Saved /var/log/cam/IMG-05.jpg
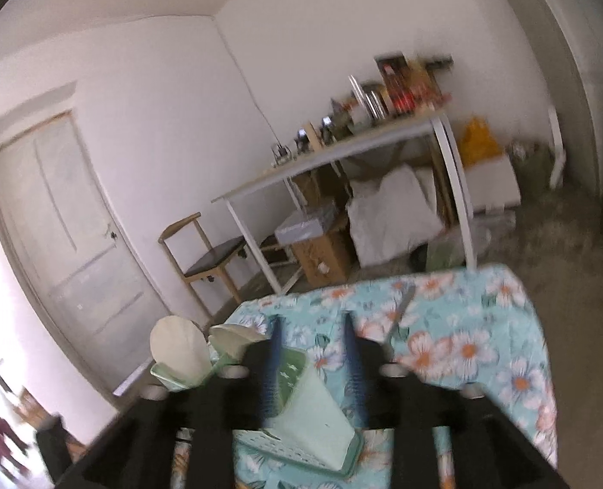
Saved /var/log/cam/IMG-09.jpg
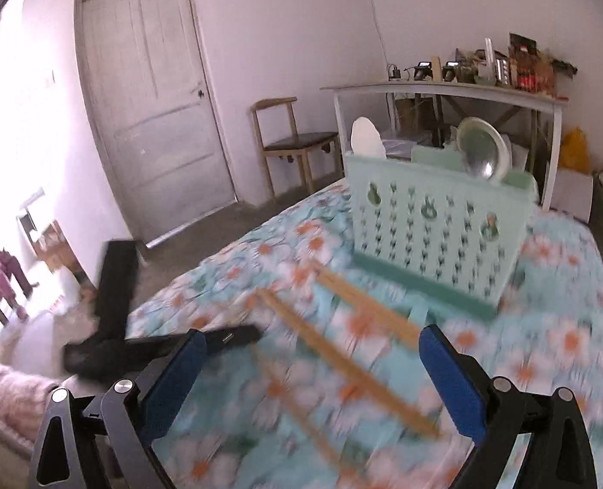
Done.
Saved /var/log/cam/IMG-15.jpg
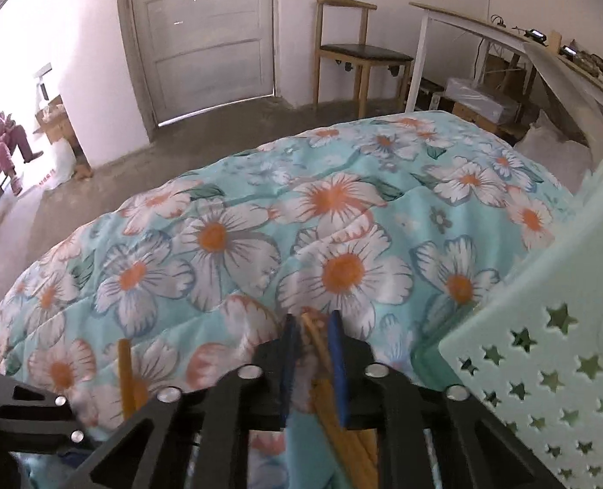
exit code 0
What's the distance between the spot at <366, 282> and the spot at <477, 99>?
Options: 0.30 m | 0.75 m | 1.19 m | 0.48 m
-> 1.19 m
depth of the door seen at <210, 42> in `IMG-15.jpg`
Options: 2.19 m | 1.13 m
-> 1.13 m
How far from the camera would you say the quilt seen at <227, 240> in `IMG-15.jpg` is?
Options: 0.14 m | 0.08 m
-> 0.14 m
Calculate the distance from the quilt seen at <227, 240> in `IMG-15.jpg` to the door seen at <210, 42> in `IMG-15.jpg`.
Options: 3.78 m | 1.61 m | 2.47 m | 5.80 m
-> 1.61 m
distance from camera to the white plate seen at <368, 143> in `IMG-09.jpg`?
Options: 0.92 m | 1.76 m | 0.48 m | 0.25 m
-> 0.25 m
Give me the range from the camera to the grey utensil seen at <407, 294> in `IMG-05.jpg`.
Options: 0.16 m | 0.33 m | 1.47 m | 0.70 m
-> 0.33 m
